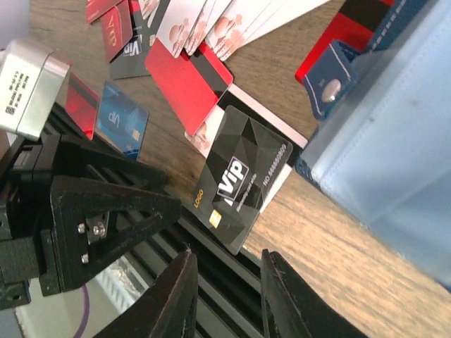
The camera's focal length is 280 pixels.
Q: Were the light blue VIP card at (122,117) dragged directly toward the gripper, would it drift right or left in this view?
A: right
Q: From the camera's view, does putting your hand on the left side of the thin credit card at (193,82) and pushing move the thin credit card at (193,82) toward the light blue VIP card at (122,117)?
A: no
